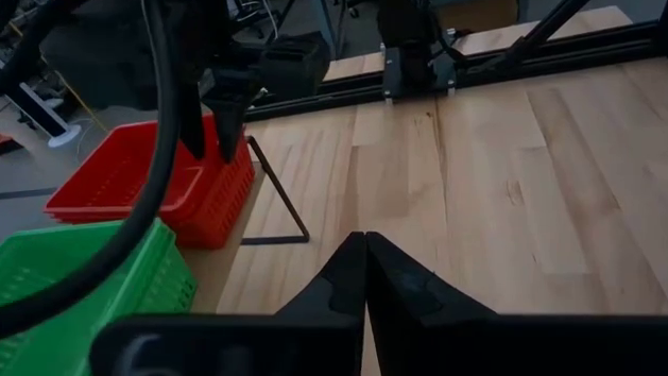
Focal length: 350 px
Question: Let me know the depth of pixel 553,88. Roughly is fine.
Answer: About 0.55 m.

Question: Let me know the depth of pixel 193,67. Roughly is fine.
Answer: About 0.19 m.

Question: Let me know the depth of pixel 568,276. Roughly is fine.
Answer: About 0.35 m.

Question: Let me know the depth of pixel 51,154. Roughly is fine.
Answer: About 2.99 m.

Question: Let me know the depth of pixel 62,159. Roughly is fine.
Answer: About 2.86 m.

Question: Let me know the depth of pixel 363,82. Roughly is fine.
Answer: About 0.70 m.

